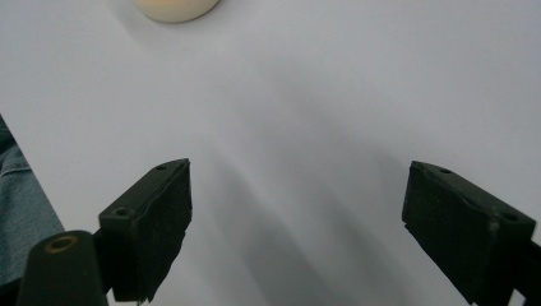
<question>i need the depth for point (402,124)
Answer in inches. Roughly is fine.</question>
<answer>6 inches</answer>
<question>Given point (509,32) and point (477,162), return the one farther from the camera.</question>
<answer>point (509,32)</answer>
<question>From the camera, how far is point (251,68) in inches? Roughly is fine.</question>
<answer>6 inches</answer>
